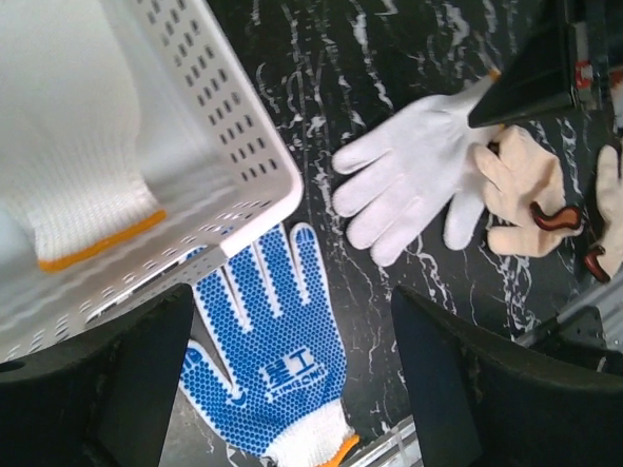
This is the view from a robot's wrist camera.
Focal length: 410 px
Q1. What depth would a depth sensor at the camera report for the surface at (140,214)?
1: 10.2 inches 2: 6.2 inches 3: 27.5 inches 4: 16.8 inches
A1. 1

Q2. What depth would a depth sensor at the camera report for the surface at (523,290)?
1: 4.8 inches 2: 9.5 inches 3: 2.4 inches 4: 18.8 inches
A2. 4

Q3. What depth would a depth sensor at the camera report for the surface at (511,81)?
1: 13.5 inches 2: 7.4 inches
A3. 1

